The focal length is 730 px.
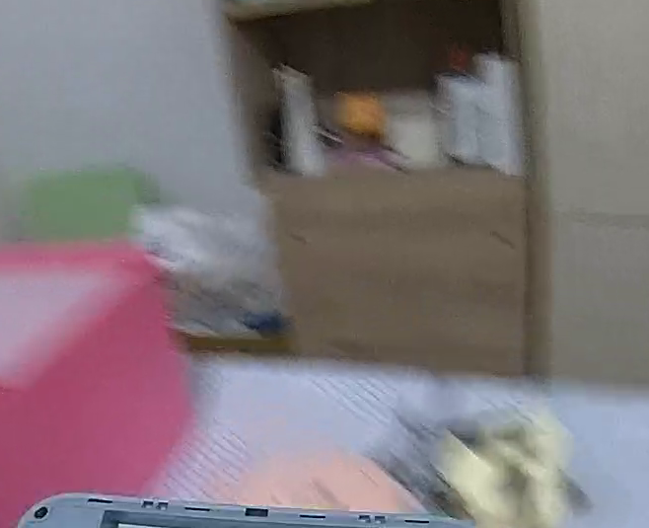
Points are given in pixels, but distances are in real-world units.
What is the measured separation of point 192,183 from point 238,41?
52.3 centimetres

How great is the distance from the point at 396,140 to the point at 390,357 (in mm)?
394

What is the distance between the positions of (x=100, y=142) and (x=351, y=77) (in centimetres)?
67.2

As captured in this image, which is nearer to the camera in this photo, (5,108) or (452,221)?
(452,221)

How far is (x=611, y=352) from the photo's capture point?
116.9 cm

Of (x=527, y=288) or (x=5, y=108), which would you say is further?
(x=5, y=108)

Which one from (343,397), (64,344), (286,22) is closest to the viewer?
(64,344)

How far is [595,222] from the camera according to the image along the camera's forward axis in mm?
1103

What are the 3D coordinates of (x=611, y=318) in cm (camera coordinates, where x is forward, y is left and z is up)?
(115.0, -47.3, -7.2)

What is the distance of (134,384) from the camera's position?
0.335 m

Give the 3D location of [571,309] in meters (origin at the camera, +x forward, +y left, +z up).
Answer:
(1.170, -0.408, -0.062)

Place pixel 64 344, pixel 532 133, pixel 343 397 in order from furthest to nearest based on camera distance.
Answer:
pixel 532 133 → pixel 343 397 → pixel 64 344

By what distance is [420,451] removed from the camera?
36.7 centimetres

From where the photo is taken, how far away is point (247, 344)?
5.120ft

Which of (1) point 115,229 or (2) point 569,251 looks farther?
(1) point 115,229

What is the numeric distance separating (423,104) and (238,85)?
0.319 metres

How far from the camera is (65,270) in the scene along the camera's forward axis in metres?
0.383

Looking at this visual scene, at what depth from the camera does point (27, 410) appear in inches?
10.14

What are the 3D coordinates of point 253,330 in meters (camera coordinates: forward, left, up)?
(1.576, 0.151, -0.142)

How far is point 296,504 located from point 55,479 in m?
0.101

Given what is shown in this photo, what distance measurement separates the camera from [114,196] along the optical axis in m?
1.750

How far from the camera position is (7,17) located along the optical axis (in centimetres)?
163.9

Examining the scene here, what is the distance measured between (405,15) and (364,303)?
22.03 inches
